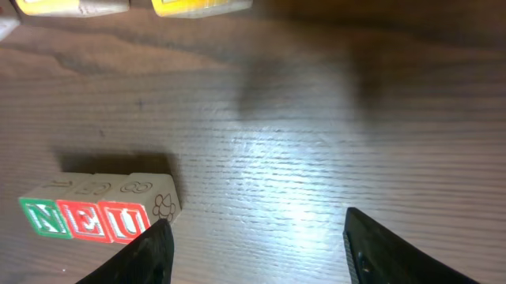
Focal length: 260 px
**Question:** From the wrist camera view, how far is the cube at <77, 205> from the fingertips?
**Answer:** My estimate: 4.3 inches.

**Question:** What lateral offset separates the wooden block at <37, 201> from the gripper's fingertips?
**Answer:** Something like 5.0 inches to the left.

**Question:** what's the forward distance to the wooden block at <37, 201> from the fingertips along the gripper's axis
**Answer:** About 2.0 inches along the axis.

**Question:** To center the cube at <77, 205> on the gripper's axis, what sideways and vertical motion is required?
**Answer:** Move 3.9 inches to the left and 0.9 inches down.

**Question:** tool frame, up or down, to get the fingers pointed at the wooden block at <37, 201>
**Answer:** It's down.

